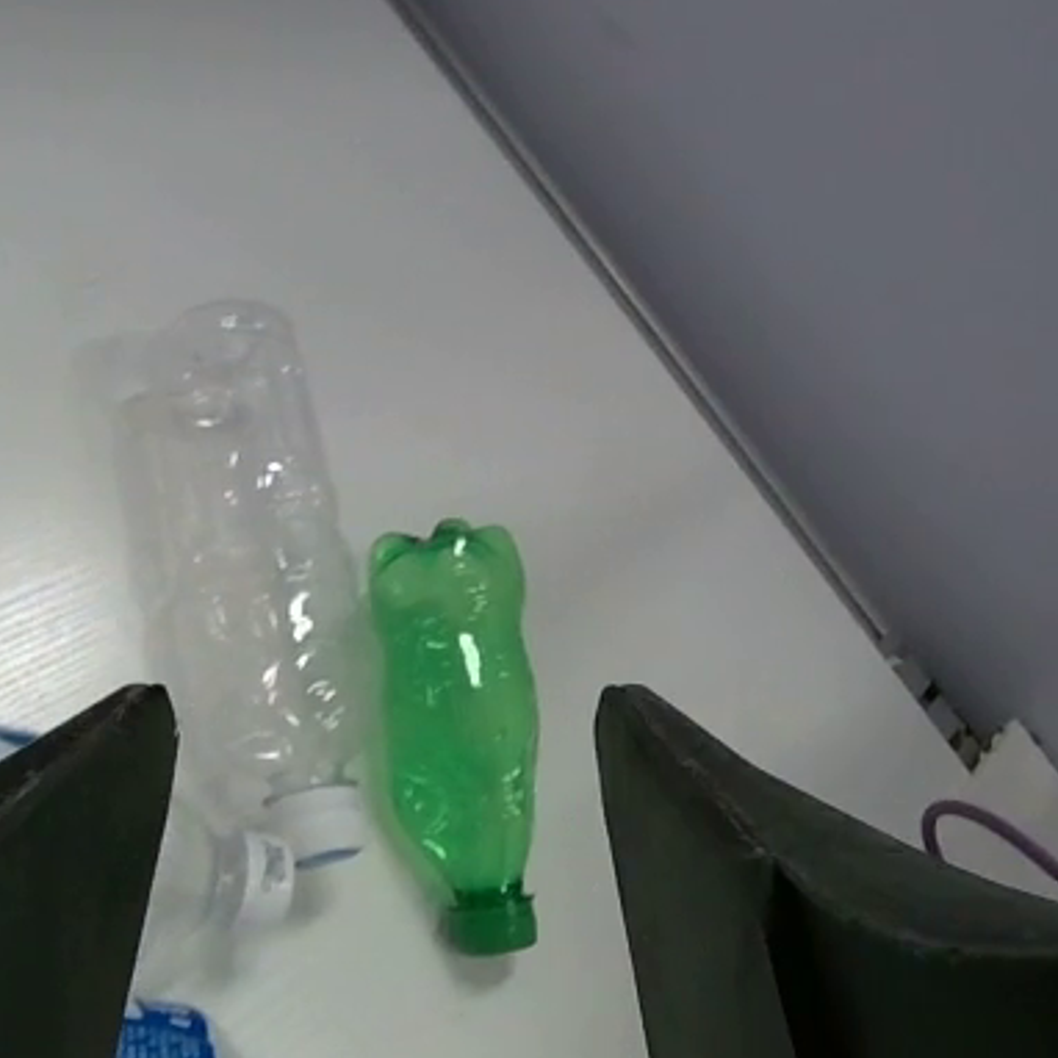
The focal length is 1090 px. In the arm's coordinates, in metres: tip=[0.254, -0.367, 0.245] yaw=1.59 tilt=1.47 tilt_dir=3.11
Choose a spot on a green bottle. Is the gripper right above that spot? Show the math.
Green bottle: pixel (450, 591)
Where the gripper would land: (33, 1009)
Error right in the image ≈ 0.111 m
Error up in the image ≈ 0.147 m
Image right, in the arm's axes = (cos(yaw), sin(yaw)) = (cos(1.59), sin(1.59)) = (-0.019, 1.000)
Image up, in the arm's axes = (-sin(yaw), cos(yaw)) = (-1.000, -0.019)
Move = error right * image right + error up * image up = 0.111 * (-0.019, 1.000) + 0.147 * (-1.000, -0.019) = (-0.149, 0.108) m
Goal = tip + move = (0.254, -0.367) + (-0.149, 0.108) = (0.105, -0.259) m
Distance to move = sqrt((-0.149)^2 + 0.108^2) = 0.184 m
Lined up (within 0.02 m)? 0.184 >= 0.02, so no
